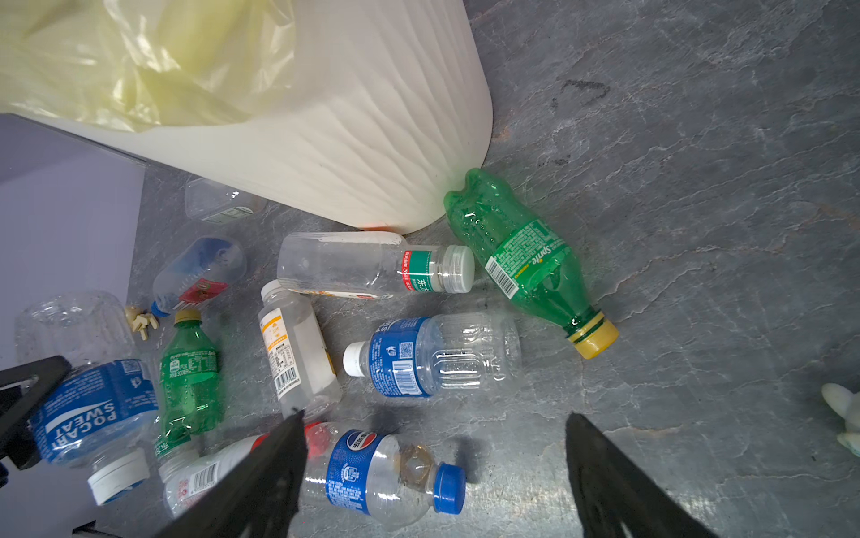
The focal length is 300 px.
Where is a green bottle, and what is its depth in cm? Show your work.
Position in the image: (526, 266)
Edges: (463, 188), (605, 348)
Size in the image = sqrt((605 - 463)^2 + (348 - 188)^2) = 214 px
Real size: about 15.4 cm
Distance = focal length * real size / size in the image = 300 * 15.4 / 214 = 21.6 cm
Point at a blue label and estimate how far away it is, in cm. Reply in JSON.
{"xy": [93, 401], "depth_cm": 23.6}
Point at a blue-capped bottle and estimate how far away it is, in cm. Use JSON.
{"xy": [372, 470], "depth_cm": 24.9}
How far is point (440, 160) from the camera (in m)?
0.249
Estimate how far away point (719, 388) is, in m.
0.204
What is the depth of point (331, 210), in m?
0.251
